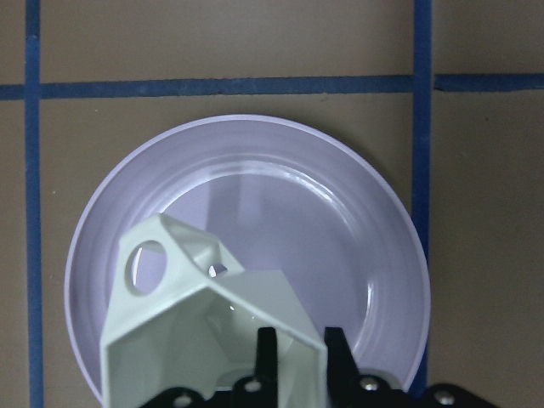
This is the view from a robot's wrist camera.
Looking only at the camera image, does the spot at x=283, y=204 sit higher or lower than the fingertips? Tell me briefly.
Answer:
The spot at x=283, y=204 is higher in the camera image.
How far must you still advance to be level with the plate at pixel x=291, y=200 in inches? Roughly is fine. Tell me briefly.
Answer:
Around 3 inches to go.
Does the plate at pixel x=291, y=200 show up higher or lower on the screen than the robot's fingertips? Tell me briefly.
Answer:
The plate at pixel x=291, y=200 is higher in the 2D image.
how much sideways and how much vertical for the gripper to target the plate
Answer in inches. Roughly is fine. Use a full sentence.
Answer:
The offset is 0 inches to the left and 2 inches up.
